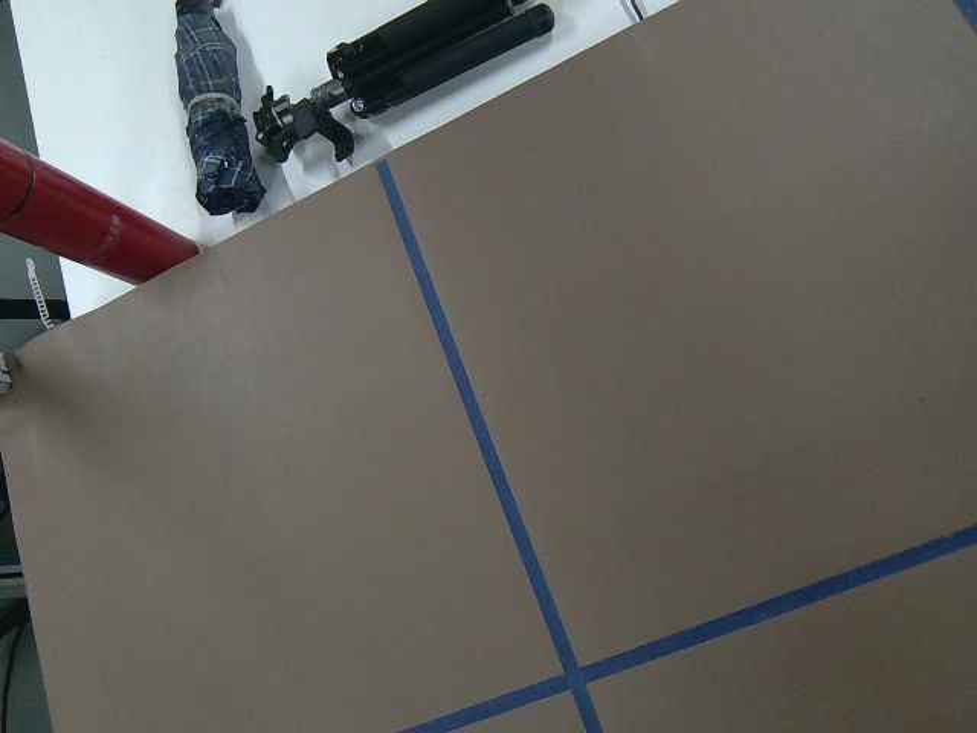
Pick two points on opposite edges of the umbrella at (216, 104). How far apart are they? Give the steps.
Actual size ≈ 5.0 cm
Edge pixels: (187, 110), (239, 101)
Apparent size = √((239 - 187)² + (110 - 101)²) = 53 px
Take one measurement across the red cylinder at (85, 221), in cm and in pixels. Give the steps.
Actual size ≈ 5.9 cm
Edge pixels: (67, 256), (101, 193)
Apparent size = √((101 - 67)² + (256 - 193)²) = 72 px
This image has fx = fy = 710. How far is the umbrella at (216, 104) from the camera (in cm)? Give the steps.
Depth = focal length × actual size / apparent size = 710 × 5.0 / 53 = 67.0 cm
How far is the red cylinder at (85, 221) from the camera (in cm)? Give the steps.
Depth = focal length × actual size / apparent size = 710 × 5.9 / 72 = 58.2 cm
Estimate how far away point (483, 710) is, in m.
0.460
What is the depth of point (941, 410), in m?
0.418
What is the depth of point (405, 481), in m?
0.503
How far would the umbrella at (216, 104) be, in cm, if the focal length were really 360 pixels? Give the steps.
Depth = focal length × actual size / apparent size = 360 × 5.0 / 53 = 34.0 cm
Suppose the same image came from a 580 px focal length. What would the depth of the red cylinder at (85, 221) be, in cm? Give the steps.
Depth = focal length × actual size / apparent size = 580 × 5.9 / 72 = 47.5 cm
